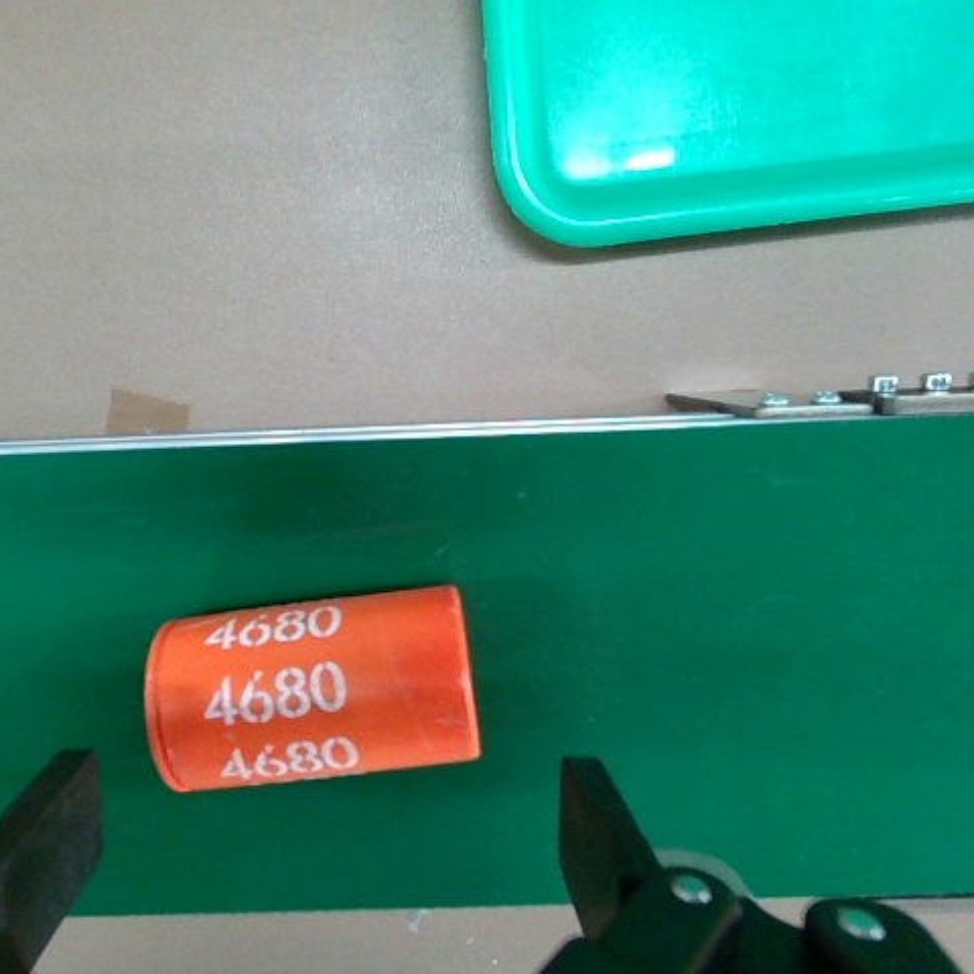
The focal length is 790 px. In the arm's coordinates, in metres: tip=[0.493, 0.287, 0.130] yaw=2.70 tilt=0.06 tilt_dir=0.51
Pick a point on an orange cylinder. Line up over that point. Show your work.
Orange cylinder: at (315, 686)
Where the gripper would land: (349, 713)
Offset right in the image ≈ -0.008 m
Offset up in the image ≈ 0.006 m
Image right, in the arm's axes = (cos(yaw), sin(yaw)) = (cos(2.70), sin(2.70)) = (-0.904, 0.427)
Image up, in the arm's axes = (-sin(yaw), cos(yaw)) = (-0.427, -0.904)
Move = offset right × image right + offset up × image up = -0.008 × (-0.904, 0.427) + 0.006 × (-0.427, -0.904) = (0.005, -0.009) m
Target = tip + move = (0.493, 0.287) + (0.005, -0.009) = (0.498, 0.278) m
Length of the move = √(0.005² + (-0.009)²) = 0.010 m
Lined up before the move (within 0.02 m)? 0.010 < 0.02, so yes
